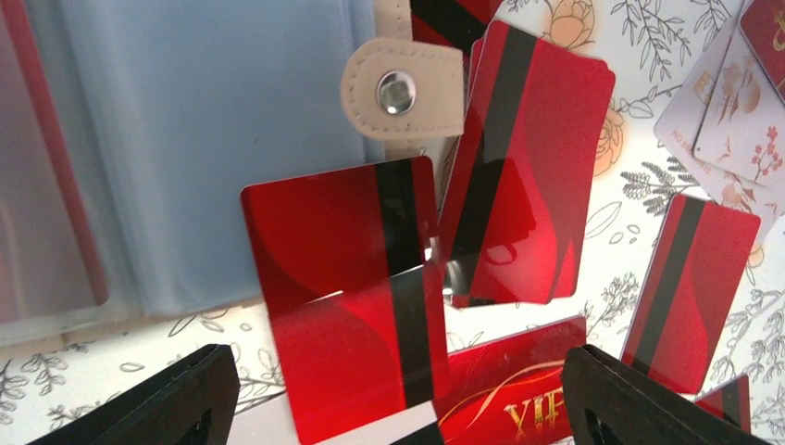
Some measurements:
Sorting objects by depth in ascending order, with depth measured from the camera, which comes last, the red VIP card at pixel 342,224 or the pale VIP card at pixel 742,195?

The pale VIP card

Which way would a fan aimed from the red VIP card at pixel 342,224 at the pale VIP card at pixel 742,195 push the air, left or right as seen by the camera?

Right

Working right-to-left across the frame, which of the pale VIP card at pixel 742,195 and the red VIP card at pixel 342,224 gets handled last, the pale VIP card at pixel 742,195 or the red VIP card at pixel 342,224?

The red VIP card

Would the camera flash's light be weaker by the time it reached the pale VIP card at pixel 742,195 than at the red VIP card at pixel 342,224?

Yes

